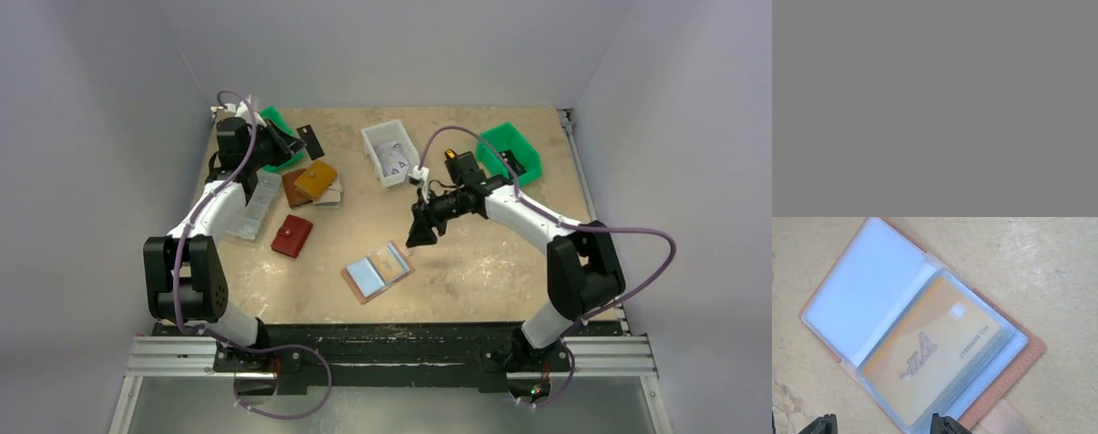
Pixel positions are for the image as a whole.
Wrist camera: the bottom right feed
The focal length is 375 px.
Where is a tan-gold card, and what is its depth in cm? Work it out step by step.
Position in the image: (940, 348)
Edge pixels: (886, 401), (976, 304)
Size in the image = sqrt((976 - 886)^2 + (401 - 304)^2) = 132 px
Real size ≈ 8.5 cm
Depth = focal length * real size / size in the image = 375 * 8.5 / 132 = 24.1 cm
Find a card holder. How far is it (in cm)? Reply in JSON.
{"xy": [923, 330], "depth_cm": 24.4}
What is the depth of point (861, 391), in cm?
27.5
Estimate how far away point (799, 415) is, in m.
0.299
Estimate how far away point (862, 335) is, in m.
0.263
